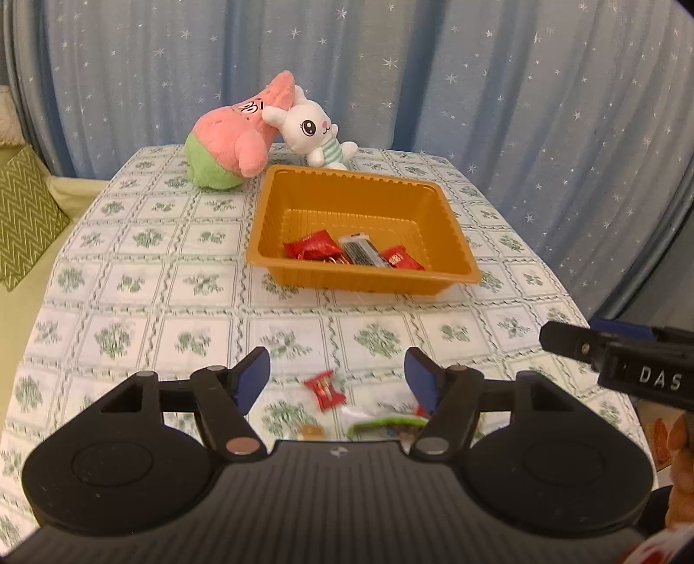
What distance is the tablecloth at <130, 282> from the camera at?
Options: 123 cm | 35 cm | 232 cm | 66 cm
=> 35 cm
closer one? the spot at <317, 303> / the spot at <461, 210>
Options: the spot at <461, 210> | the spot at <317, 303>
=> the spot at <317, 303>
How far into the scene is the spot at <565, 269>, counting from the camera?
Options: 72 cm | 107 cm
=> 107 cm
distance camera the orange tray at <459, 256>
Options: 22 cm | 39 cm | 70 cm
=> 39 cm
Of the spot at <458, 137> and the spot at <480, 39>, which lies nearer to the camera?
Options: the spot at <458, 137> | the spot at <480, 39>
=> the spot at <480, 39>
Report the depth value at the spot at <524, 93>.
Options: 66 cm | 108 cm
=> 66 cm
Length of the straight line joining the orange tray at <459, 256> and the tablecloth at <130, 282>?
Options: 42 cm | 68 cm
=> 42 cm
